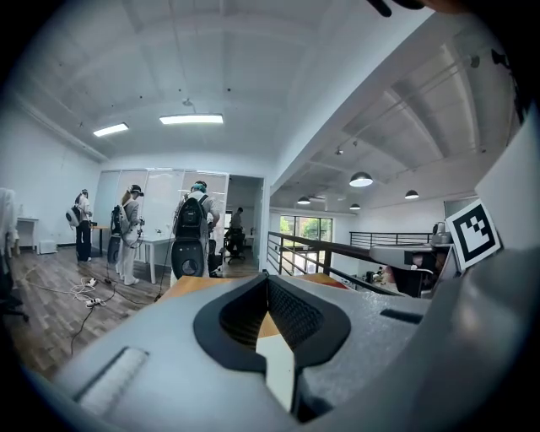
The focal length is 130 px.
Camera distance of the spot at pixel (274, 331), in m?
0.35 m
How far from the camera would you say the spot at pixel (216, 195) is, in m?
2.86 m
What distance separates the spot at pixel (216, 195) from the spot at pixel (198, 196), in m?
1.54 m
